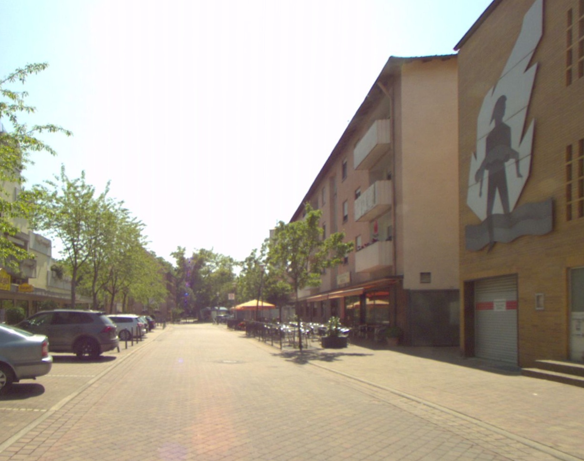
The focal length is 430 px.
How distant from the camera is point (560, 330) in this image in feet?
37.3

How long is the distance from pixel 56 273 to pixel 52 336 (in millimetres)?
28213

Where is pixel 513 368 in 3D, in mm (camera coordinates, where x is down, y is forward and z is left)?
(3890, 13243, -5823)

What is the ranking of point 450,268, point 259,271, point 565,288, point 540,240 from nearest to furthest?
point 565,288 → point 540,240 → point 450,268 → point 259,271

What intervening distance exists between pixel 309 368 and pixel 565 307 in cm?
639

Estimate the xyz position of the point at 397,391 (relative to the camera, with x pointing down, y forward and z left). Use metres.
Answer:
(3.32, 9.27, -2.07)

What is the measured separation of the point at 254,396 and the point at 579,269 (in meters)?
7.54

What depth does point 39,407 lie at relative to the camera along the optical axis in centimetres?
649

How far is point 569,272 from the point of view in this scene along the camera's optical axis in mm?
11320

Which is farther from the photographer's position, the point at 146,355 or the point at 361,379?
the point at 146,355

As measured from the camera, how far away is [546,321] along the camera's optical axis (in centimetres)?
1186

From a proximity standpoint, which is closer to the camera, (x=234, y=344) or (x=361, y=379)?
(x=361, y=379)

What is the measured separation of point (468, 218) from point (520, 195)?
257cm

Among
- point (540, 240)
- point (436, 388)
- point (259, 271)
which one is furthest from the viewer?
point (259, 271)

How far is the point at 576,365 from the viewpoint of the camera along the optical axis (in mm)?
10835

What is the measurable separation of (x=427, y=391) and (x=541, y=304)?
433 cm

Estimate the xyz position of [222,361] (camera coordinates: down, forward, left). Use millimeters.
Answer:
(4437, 14250, 2385)

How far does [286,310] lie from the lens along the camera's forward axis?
63746 millimetres

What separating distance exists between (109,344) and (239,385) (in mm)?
5478

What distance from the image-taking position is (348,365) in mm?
13981

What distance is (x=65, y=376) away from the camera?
9.70 meters

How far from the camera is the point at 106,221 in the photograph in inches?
987
